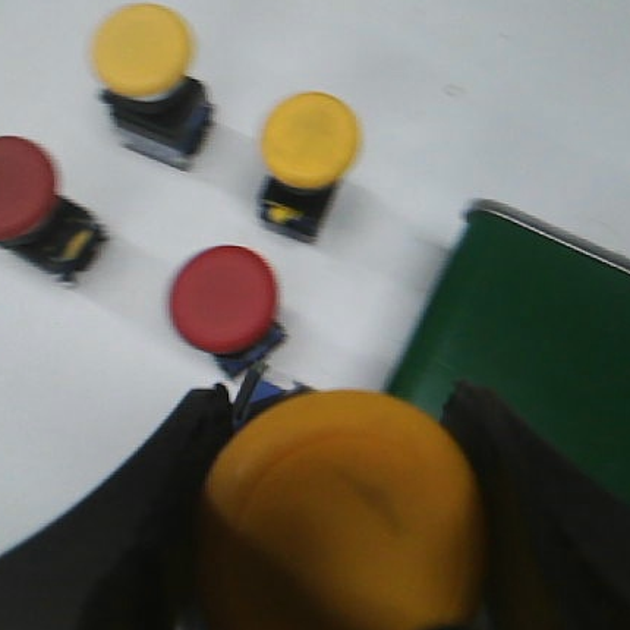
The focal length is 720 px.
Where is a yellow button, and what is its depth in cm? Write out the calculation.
Position in the image: (142, 47)
Endpoints: (93, 50), (192, 50)
Size in the image = 192 - 93 = 99 px
Real size ≈ 3.6 cm
Depth = focal length * real size / size in the image = 720 * 3.6 / 99 = 26.2 cm
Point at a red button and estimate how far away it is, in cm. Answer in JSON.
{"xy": [2, 183], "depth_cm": 25.1}
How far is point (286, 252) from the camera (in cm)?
32.7
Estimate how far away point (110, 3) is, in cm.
35.6
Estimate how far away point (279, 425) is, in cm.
9.8
